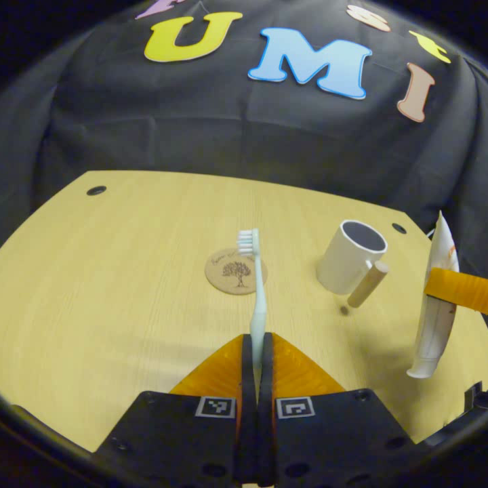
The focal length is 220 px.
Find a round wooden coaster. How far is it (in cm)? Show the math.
Location: (230, 271)
Edges: (205, 271), (253, 271)
Apparent span = 253 − 205 = 48 px
Real span ≈ 7.7 cm
Distance = focal length × real span ÷ apparent span = 220 × 7.7 ÷ 48 = 35.3 cm
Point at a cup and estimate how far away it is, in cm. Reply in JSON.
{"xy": [351, 256], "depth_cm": 28.8}
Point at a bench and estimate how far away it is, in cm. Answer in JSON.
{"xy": [95, 305], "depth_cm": 23.0}
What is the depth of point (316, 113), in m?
0.604
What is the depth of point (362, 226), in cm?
33.4
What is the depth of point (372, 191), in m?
0.804
